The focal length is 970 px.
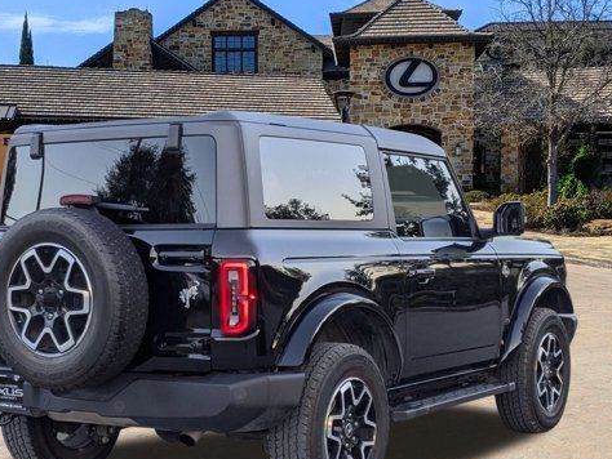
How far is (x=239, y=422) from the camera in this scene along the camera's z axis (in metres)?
4.25

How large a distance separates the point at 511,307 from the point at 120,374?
9.90ft

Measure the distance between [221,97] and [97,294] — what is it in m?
35.5

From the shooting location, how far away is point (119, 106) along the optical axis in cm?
3748

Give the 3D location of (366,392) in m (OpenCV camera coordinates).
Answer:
(0.30, 0.82, 4.85)

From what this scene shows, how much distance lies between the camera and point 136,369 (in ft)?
14.5

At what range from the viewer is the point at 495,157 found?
41486 millimetres

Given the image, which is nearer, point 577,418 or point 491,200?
point 577,418

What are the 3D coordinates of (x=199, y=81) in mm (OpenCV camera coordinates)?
(-4415, -6124, 40266)

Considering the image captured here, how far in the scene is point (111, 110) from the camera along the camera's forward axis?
3712 centimetres

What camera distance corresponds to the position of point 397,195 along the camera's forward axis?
18.6 feet

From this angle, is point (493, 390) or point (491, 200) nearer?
point (493, 390)

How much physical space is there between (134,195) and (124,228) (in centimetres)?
21

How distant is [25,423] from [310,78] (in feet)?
123

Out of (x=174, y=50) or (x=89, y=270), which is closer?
(x=89, y=270)

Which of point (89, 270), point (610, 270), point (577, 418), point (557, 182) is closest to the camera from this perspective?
point (89, 270)

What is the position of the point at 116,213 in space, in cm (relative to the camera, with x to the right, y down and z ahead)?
(-92, -8, 472)

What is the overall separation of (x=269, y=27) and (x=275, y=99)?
25.3 ft

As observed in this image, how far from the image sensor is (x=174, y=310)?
14.4ft

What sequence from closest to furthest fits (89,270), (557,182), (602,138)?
1. (89,270)
2. (557,182)
3. (602,138)

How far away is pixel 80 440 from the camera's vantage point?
5432 mm

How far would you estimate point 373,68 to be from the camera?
39.5m

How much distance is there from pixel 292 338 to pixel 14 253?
1.33 metres
